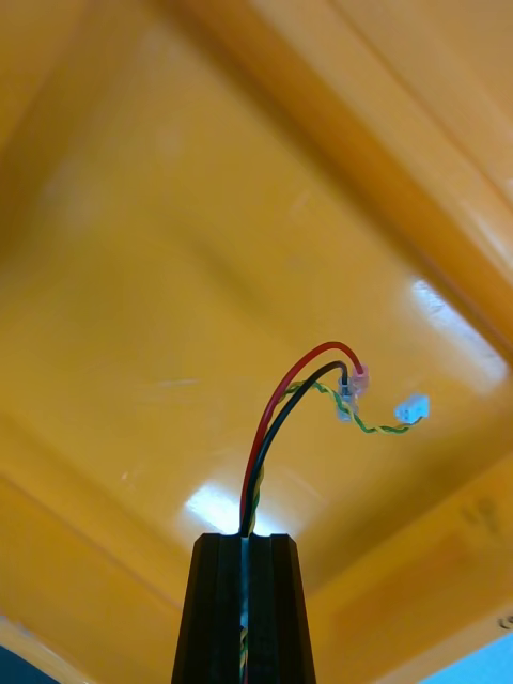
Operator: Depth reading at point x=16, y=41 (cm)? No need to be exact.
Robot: about 18 centimetres
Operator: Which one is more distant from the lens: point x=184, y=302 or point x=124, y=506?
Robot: point x=124, y=506
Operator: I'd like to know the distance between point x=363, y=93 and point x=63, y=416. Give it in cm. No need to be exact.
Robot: about 22 centimetres
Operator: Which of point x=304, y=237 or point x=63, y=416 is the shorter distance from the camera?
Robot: point x=304, y=237
